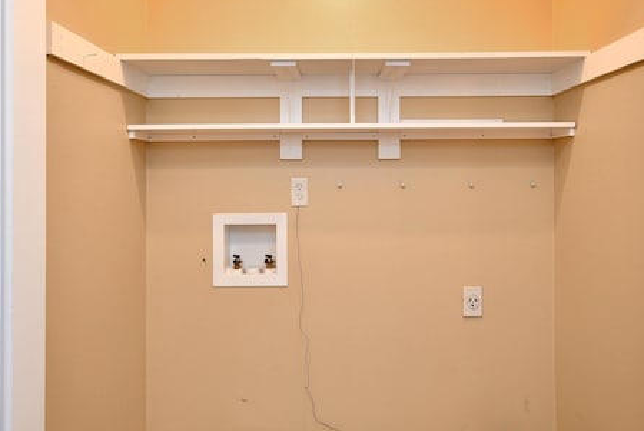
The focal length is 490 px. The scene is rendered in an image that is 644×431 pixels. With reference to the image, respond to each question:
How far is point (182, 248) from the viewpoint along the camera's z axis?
2183mm

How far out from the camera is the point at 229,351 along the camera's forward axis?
2193mm

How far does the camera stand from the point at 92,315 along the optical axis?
1664 millimetres

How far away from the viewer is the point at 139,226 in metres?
2.10

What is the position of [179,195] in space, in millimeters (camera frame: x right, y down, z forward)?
(-622, -89, 2174)

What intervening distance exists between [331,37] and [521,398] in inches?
70.3

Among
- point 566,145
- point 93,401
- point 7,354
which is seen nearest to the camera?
point 7,354

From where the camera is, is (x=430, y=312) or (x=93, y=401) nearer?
(x=93, y=401)

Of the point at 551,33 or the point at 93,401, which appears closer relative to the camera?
the point at 93,401

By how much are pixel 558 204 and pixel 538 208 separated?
0.08 meters

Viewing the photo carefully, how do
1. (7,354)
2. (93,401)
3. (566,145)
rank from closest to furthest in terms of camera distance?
(7,354), (93,401), (566,145)

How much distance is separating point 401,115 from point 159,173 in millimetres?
1092

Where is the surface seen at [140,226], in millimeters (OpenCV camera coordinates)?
(-768, 47, 2119)

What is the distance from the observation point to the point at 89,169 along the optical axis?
1629mm

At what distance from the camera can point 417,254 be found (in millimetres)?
2168

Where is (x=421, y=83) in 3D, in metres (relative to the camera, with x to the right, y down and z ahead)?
(0.44, -0.58, 2.13)

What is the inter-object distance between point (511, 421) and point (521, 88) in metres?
1.45

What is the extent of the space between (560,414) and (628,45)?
1505 millimetres

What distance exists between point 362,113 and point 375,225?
1.63ft

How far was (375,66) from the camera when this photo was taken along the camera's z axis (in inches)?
77.9

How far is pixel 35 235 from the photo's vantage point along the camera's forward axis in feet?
3.89

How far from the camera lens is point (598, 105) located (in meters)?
1.74

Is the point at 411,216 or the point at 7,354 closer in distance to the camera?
the point at 7,354
